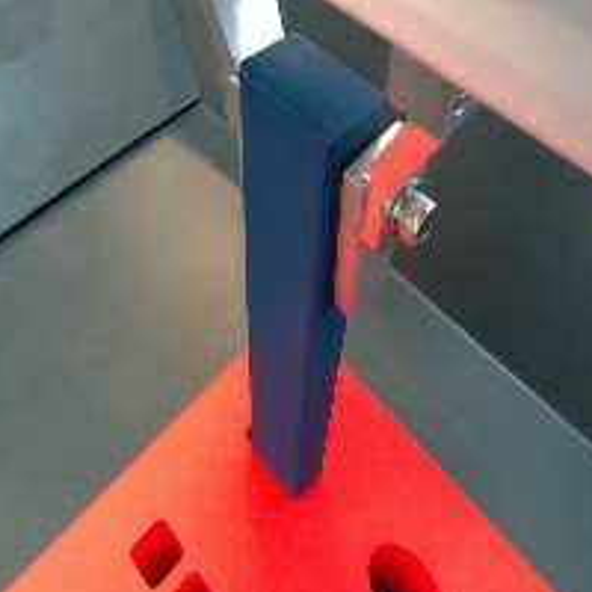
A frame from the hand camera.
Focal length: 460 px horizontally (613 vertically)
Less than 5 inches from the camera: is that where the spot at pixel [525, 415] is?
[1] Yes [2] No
2
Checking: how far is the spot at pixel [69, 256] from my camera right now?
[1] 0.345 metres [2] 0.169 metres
1
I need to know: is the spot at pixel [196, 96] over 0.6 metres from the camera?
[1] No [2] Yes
1
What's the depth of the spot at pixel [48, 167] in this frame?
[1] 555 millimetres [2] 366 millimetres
2
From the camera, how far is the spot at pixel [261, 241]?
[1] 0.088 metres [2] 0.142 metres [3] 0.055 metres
2
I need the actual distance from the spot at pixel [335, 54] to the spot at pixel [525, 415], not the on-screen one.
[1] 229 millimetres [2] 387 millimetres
1
